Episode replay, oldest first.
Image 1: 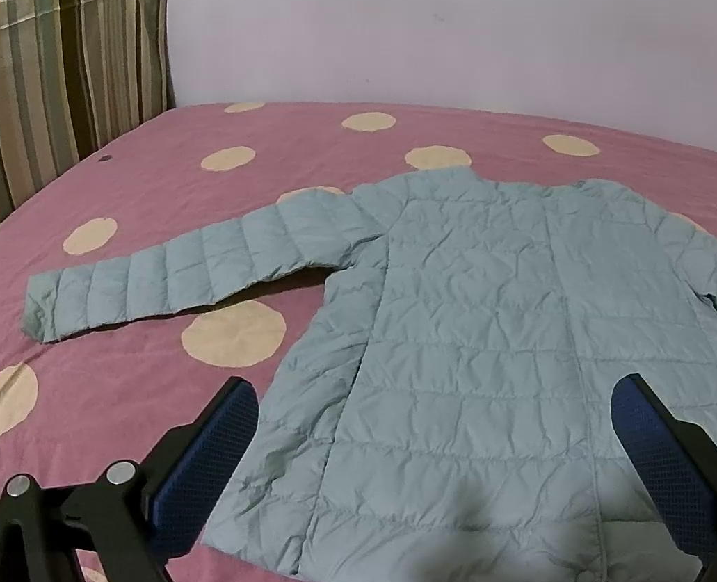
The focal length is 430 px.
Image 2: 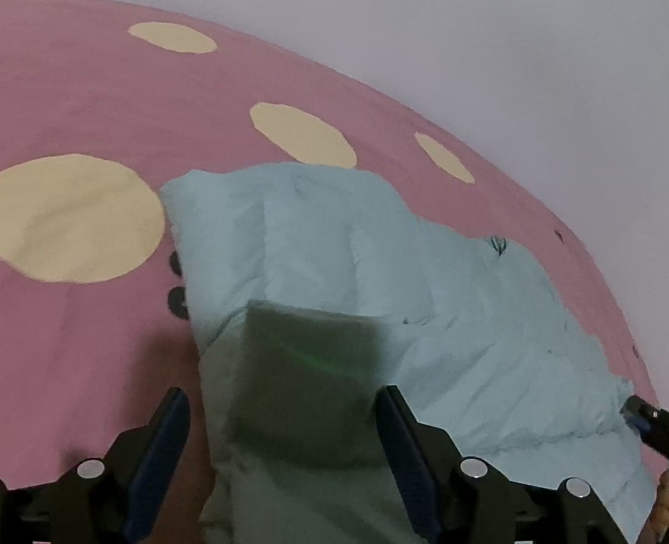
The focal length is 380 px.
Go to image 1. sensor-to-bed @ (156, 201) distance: 619 mm
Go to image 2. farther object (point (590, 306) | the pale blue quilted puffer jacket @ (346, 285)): point (590, 306)
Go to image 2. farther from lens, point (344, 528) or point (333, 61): point (333, 61)
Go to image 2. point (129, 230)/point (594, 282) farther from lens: point (594, 282)
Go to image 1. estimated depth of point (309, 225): 487 mm
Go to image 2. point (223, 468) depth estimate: 110 mm
